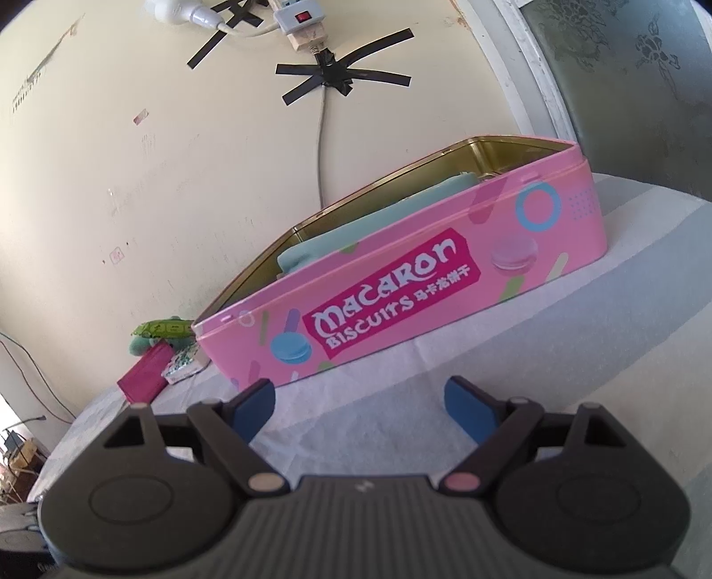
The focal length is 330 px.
Nearer to camera: the pink biscuit tin located at (445, 275), or the spot at pixel (526, 525)?
Answer: the spot at pixel (526, 525)
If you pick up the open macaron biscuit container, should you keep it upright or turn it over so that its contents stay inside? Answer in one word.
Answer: Upright
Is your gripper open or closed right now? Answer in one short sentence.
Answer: Your gripper is open, with a wide gap between its two fingers.
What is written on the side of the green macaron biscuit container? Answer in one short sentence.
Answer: The container is pink, not green, and it says "Macaron Biscuits" along with some Chinese characters.
How far is the spot at pixel (346, 91) located from the pink biscuit tin located at (445, 275)? Write numbers in words.
Answer: forty centimetres
